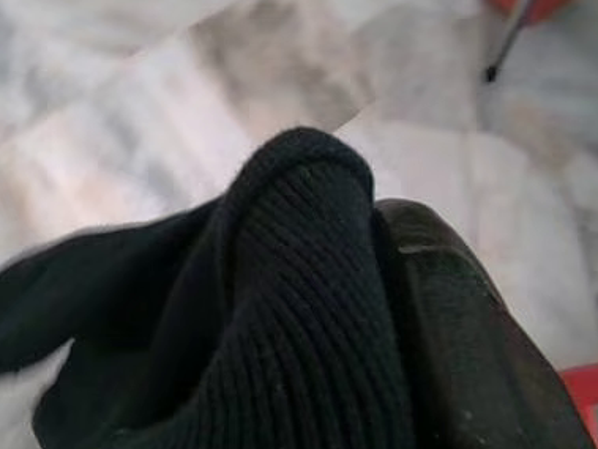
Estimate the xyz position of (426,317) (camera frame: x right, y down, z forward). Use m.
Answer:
(0.013, 0.009, 0.064)

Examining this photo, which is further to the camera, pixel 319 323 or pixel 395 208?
pixel 395 208

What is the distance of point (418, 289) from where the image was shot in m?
0.067

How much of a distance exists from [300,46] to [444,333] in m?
1.203

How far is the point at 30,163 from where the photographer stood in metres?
0.881

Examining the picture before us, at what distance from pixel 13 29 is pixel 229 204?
104.7 cm

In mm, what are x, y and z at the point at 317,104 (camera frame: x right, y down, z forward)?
(32, -215, 1159)

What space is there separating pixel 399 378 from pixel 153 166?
93.2 cm

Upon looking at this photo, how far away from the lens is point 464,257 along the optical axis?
7.5 cm

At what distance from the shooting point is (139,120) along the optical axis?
3.234ft

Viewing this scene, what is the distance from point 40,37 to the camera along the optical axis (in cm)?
98.8

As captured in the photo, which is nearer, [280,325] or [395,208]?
[280,325]

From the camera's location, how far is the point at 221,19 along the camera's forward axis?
1.167 metres

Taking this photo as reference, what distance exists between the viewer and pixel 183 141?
100.0cm

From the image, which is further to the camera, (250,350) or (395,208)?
(395,208)

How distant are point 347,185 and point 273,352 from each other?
0.87 inches

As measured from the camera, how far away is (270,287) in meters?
0.061

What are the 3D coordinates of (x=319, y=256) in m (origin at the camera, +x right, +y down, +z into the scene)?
(0.002, 0.003, 0.062)

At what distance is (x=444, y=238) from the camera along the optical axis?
0.076 m

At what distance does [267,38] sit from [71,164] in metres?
0.470

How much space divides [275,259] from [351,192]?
1.3cm
